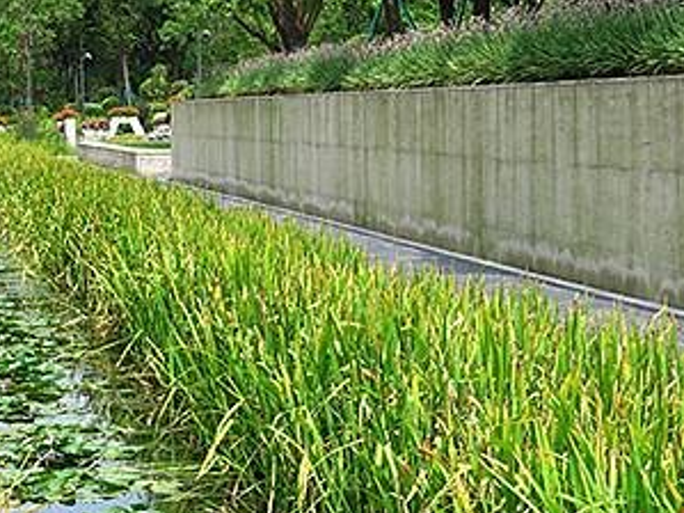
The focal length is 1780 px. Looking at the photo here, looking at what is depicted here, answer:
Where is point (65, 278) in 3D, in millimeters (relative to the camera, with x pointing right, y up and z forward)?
(-2469, -196, 15973)

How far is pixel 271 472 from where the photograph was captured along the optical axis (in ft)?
23.8

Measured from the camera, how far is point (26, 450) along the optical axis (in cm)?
899

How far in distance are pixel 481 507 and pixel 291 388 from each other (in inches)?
87.6

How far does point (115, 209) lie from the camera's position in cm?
1597

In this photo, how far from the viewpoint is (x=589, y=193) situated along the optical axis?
1602 centimetres

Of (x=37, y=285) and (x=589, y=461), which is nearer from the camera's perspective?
(x=589, y=461)

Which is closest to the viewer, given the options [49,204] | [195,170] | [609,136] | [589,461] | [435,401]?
[589,461]

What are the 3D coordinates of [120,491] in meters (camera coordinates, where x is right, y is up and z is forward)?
(-1.04, -1.10, 8.33)

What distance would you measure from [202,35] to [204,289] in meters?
70.3

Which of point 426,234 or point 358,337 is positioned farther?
point 426,234

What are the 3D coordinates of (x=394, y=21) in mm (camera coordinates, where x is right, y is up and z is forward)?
(987, 4379, 33437)

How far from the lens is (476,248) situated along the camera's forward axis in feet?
63.2

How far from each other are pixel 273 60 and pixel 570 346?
27528 mm

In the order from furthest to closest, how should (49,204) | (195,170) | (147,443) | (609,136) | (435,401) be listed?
(195,170), (49,204), (609,136), (147,443), (435,401)

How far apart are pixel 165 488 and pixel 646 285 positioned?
7180mm

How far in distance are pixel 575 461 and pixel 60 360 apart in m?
7.88

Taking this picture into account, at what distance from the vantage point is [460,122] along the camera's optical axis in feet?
65.2

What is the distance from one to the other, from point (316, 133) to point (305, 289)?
18654 mm

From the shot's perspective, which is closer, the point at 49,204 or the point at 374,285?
the point at 374,285

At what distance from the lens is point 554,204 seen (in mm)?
16880

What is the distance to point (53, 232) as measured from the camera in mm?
17237

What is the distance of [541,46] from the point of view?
18.1 m
